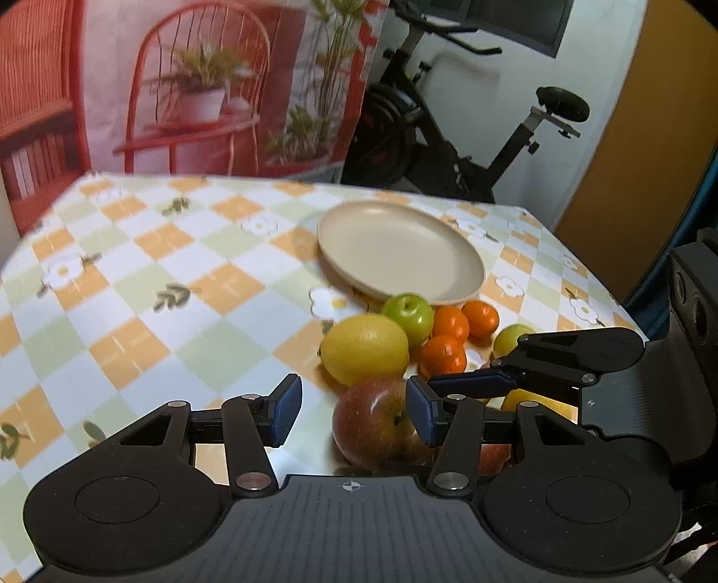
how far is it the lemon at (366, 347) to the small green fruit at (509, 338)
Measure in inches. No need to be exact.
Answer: 6 inches
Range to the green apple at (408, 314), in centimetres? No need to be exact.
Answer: 26 centimetres
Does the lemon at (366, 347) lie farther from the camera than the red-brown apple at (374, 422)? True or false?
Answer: true
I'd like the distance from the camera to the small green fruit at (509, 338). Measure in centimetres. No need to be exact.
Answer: 28 centimetres
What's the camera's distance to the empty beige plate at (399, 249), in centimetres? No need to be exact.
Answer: 40 centimetres
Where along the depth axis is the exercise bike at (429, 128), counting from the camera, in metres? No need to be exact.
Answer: 1.19 metres
